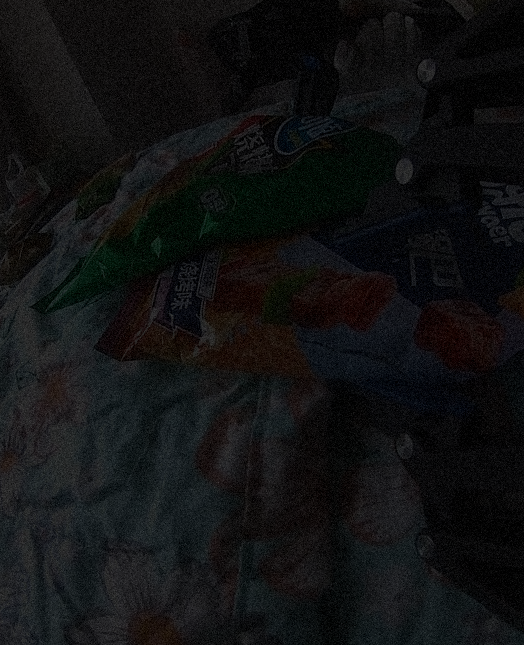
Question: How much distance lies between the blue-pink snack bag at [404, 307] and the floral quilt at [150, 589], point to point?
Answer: ~4.7 inches

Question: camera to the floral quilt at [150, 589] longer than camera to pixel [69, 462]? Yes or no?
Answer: no

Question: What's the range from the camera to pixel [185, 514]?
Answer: ~3.8 inches

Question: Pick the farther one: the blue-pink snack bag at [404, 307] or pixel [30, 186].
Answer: pixel [30, 186]

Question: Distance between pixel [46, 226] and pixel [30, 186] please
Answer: ~37.0 inches

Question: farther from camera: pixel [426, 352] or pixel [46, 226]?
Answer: pixel [46, 226]

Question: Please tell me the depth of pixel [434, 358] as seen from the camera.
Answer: ~3.7 inches

